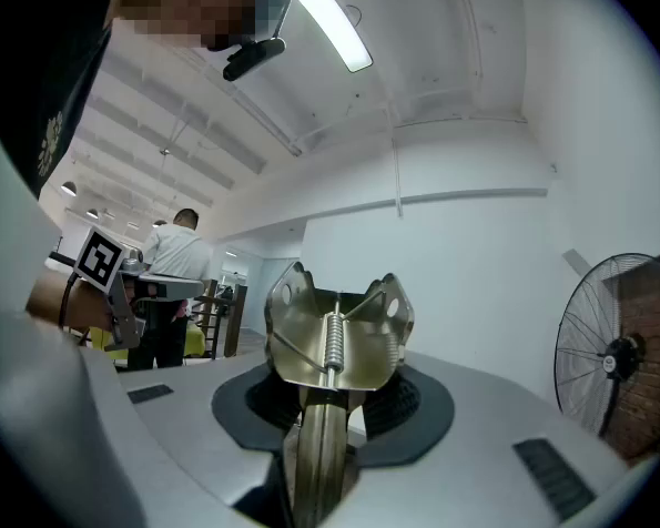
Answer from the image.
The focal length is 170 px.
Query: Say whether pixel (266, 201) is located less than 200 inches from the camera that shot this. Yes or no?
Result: Yes.
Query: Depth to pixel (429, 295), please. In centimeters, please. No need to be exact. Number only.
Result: 101
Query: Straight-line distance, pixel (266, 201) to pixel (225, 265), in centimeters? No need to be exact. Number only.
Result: 337
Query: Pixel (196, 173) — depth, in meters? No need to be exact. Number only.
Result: 3.33
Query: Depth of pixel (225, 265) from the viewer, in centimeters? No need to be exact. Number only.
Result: 478
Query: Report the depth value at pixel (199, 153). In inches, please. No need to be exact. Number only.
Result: 108
